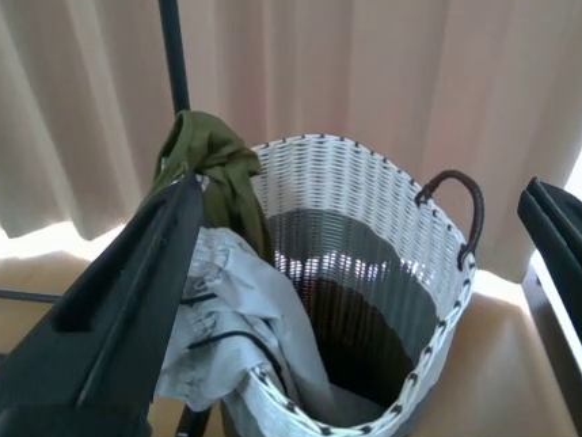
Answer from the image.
With the spot at pixel (228, 273) set to zero depth, the spot at pixel (472, 392) sits at 43.4 cm.
Relative to the camera, the spot at pixel (250, 224) sits at a depth of 54.5 cm.
Between the spot at pixel (562, 420) and the spot at pixel (76, 170), the greater distance from the camera belongs to the spot at pixel (76, 170).
